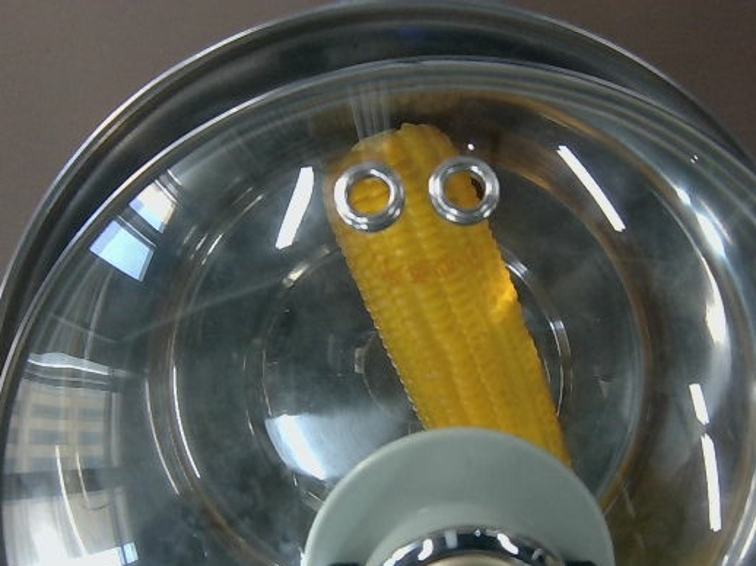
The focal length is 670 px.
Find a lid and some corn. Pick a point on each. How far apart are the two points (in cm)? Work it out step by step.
Lid: pixel (199, 378), depth ≈ 25.8 cm
Corn: pixel (432, 280), depth ≈ 22.1 cm
Gap across the image ≈ 9.4 cm
Depth gap = 25.8 - 22.1 = 3.7 cm
Straight-line distance = √(gap across the image² + depth gap²) = √(9.4² + 3.7²) = 10.1 cm
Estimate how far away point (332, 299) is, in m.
0.27
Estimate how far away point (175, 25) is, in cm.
29.2
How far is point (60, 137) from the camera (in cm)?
29.9
